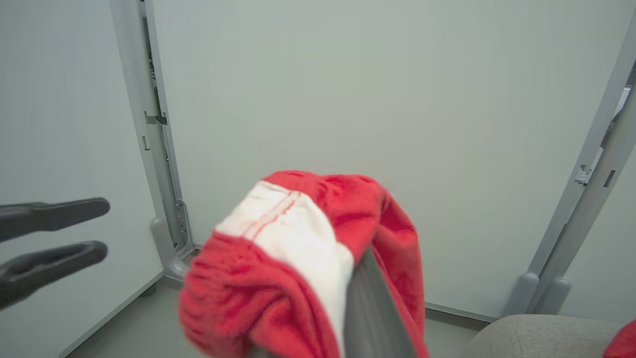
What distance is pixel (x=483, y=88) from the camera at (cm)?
47.0cm
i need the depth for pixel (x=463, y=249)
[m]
0.590m
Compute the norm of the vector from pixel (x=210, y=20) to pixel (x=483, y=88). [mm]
596mm
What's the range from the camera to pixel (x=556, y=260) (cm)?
53.6cm
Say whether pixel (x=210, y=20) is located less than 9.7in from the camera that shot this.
no
